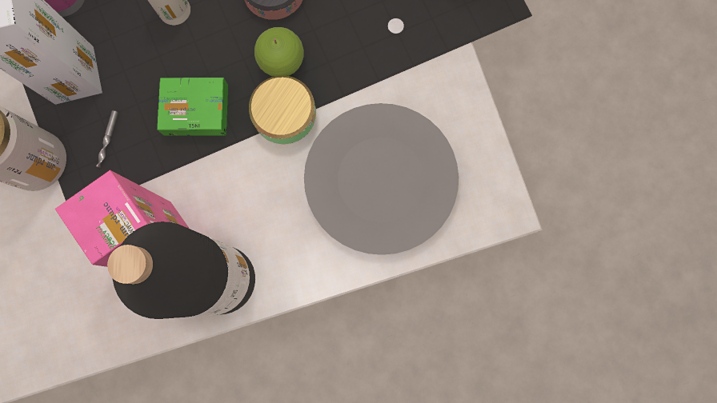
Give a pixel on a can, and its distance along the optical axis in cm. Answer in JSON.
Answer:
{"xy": [282, 109], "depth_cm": 77.5}

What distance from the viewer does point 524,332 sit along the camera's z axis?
164.3 cm

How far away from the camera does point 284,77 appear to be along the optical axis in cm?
78.3

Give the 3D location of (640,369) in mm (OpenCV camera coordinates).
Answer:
(756, 449, 1623)

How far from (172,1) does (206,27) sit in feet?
0.204

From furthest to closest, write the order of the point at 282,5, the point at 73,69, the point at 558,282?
1. the point at 558,282
2. the point at 282,5
3. the point at 73,69

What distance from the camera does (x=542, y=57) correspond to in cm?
177.3

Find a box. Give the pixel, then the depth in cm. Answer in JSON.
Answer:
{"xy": [193, 106], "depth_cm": 78.3}

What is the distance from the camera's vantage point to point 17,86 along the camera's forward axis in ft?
2.705

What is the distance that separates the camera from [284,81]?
78.1 centimetres

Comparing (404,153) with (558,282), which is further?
(558,282)

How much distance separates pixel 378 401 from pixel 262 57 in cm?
112.4

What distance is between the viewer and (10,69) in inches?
27.57

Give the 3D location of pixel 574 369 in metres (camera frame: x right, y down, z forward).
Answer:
(0.579, 0.452, 1.625)

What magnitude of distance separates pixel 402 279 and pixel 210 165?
0.962 meters

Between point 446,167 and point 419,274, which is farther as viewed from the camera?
point 419,274

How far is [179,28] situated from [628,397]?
4.769 ft

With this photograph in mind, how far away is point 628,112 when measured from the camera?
1742 mm

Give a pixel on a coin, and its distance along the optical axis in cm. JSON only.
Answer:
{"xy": [395, 25], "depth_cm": 82.7}

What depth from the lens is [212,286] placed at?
22.42 inches
